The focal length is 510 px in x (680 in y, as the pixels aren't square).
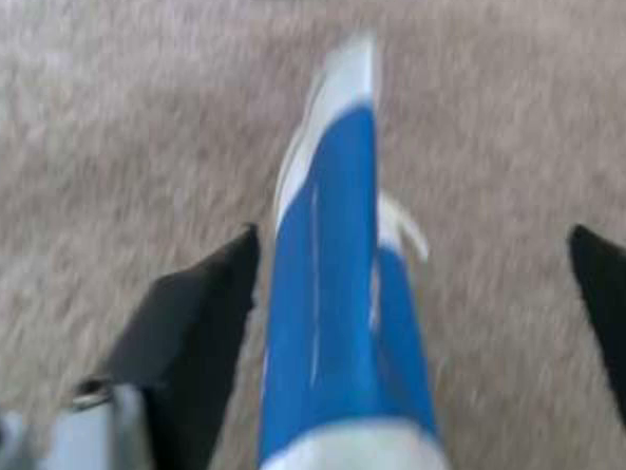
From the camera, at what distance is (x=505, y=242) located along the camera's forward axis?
24.2 cm

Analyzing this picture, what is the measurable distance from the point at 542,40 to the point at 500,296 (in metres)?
0.20

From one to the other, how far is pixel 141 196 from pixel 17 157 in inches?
2.58

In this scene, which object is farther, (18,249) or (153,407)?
(18,249)

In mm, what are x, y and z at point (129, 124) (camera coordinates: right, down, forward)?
(-96, -44, 289)

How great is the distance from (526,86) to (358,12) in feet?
0.41

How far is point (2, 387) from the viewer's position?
195 mm

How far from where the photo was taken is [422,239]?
0.24 metres

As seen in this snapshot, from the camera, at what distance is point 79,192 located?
257 mm

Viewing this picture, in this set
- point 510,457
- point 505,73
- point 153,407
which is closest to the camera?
point 153,407

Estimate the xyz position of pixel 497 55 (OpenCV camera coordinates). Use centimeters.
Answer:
(12.6, -9.2, 34.2)

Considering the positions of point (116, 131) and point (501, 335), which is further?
point (116, 131)

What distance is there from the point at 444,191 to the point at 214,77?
14.8 cm

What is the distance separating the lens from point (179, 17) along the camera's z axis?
14.12 inches

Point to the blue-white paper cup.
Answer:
(346, 330)

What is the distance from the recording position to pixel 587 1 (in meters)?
0.39

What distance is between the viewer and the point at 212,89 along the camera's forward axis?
31.1cm

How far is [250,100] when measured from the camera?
0.30 m
